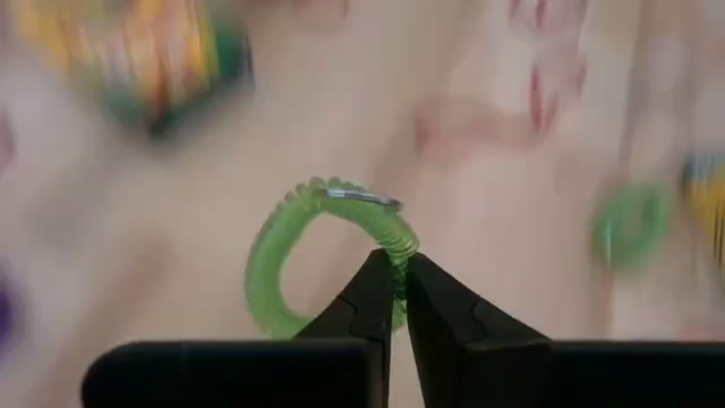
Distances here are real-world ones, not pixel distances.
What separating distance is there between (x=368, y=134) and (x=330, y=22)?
3.56 inches

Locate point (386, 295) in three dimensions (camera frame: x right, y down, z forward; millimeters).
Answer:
(4, 19, 78)

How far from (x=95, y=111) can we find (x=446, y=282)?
0.206 meters

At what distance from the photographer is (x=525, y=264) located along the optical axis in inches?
7.47

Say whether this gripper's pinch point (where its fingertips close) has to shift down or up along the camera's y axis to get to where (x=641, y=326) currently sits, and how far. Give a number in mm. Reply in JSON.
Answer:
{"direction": "down", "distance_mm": 42}

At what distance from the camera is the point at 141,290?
160 mm

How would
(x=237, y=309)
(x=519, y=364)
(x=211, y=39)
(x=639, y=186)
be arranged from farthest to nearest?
(x=639, y=186) → (x=211, y=39) → (x=237, y=309) → (x=519, y=364)

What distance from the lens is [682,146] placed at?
240 millimetres

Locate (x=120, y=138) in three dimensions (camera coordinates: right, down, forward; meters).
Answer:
(-0.126, -0.035, 0.188)

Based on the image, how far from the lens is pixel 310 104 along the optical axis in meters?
0.212

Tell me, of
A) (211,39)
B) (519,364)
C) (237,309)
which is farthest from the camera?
(211,39)

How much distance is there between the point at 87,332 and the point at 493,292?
0.594 ft

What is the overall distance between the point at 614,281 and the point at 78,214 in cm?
26.9

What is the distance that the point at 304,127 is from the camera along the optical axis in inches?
8.08

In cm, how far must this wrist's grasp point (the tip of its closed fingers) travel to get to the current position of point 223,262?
9.7

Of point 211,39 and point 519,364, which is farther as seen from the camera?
point 211,39

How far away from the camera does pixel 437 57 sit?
0.793ft

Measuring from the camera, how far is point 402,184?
19.9cm

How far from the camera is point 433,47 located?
24.5 cm

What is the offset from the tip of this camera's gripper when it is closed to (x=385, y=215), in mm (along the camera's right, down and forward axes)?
(-4, -16, 1)

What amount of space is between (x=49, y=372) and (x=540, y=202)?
0.242 m

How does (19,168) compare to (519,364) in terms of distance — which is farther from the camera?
(19,168)

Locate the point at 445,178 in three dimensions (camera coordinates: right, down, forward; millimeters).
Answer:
(45, -16, 204)

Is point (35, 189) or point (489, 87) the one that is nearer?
point (35, 189)

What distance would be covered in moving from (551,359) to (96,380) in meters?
0.044

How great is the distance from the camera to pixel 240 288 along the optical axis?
0.544ft

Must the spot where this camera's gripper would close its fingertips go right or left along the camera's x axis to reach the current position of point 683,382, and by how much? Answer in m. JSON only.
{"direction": "right", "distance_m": 0.021}
